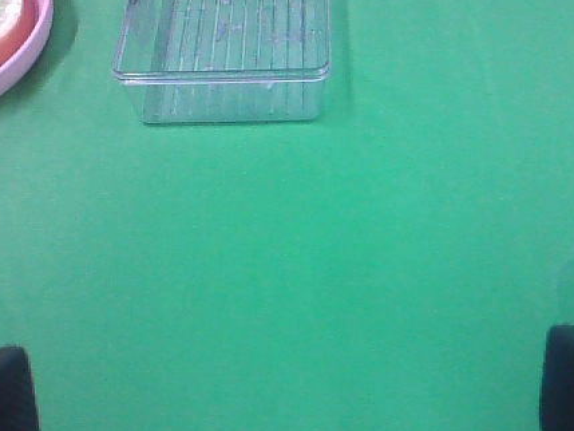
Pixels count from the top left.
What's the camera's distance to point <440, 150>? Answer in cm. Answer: 41.4 cm
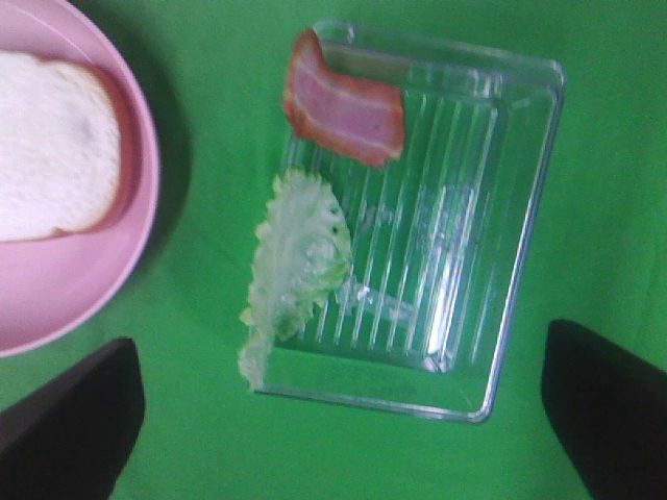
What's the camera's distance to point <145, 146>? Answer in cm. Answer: 28.4 cm
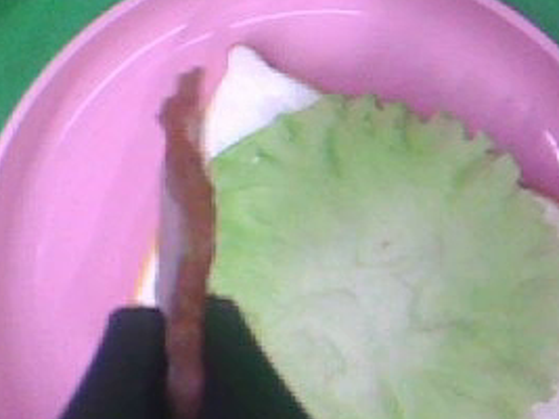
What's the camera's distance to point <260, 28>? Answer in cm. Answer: 32.3 cm
